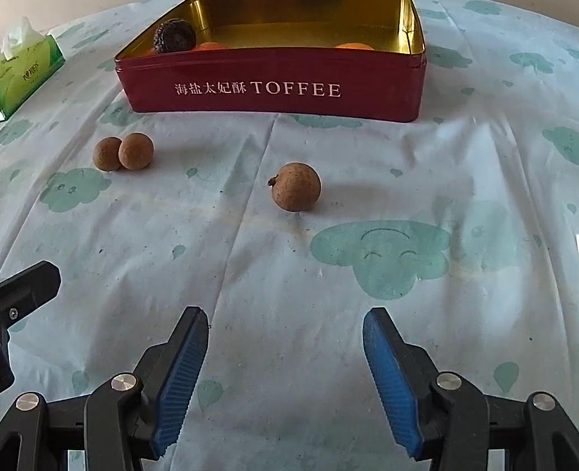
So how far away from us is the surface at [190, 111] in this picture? 247 millimeters
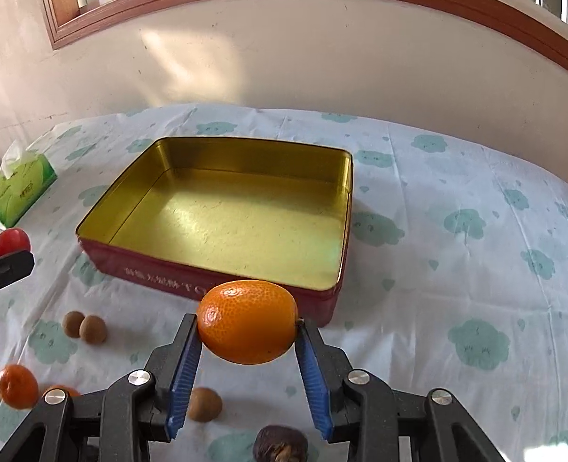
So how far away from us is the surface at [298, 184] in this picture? 329 millimeters
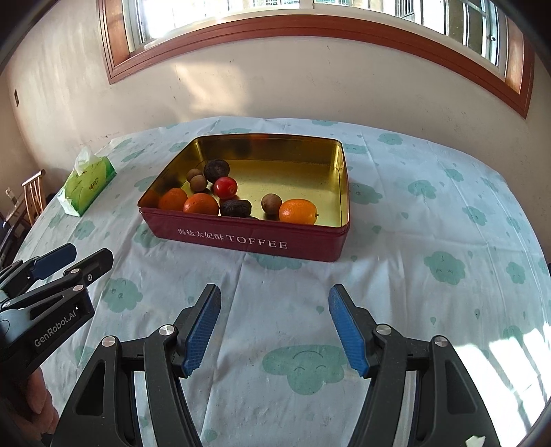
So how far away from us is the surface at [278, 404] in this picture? 128 millimeters
